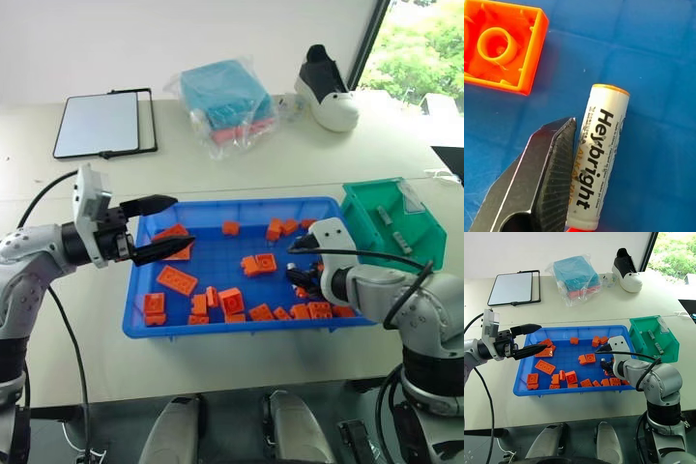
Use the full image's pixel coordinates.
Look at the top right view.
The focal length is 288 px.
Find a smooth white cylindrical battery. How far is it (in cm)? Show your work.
Location: (596, 157)
Edge pixels: (577, 228), (611, 86)
Apparent size = sqrt((611 - 577)^2 + (228 - 86)^2) = 146 px
Real size ≈ 5.0 cm
Depth = focal length * real size / apparent size = 288 * 5.0 / 146 = 9.9 cm
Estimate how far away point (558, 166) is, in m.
0.075
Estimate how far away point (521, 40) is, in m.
0.116
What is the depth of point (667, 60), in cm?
11.8
